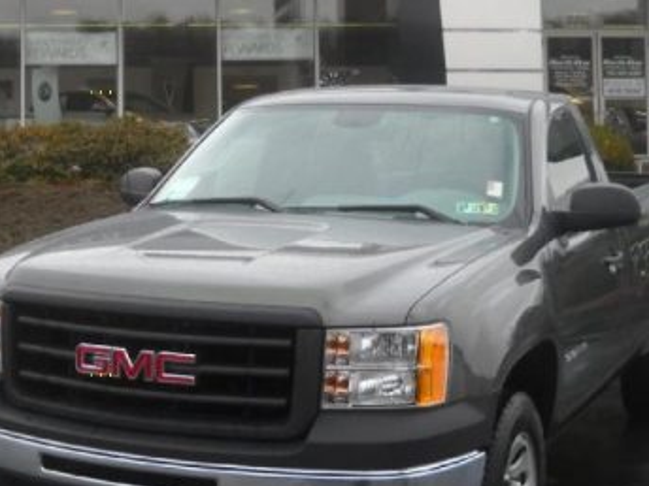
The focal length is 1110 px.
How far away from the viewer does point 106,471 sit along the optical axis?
3.43 m

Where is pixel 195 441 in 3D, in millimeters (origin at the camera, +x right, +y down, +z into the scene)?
(-388, 595, 3375)

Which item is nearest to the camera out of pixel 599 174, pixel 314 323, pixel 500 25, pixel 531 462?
pixel 314 323

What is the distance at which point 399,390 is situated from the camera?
11.1 feet

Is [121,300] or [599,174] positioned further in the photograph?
[599,174]

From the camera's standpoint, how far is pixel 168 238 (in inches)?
158

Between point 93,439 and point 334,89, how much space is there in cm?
246

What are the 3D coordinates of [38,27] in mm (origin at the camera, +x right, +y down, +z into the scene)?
(-4901, -3699, 18770)

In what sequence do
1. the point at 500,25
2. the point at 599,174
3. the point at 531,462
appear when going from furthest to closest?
the point at 500,25, the point at 599,174, the point at 531,462

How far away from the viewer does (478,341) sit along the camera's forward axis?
3.57 m

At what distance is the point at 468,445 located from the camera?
346 cm

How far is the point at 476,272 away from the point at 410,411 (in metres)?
0.61

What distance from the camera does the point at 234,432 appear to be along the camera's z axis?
337 cm

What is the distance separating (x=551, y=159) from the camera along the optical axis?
16.0 feet

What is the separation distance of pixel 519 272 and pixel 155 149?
39.6 ft

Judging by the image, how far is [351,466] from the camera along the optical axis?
3.26m

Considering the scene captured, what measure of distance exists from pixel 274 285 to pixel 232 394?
0.35 m

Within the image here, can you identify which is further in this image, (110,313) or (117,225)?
(117,225)

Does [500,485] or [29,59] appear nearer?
[500,485]

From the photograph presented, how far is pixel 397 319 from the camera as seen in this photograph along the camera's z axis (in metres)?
3.38

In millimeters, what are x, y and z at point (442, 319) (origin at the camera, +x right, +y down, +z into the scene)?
(364, 234, 3449)

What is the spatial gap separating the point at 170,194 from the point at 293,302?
172 centimetres

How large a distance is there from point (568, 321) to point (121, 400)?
1895 mm
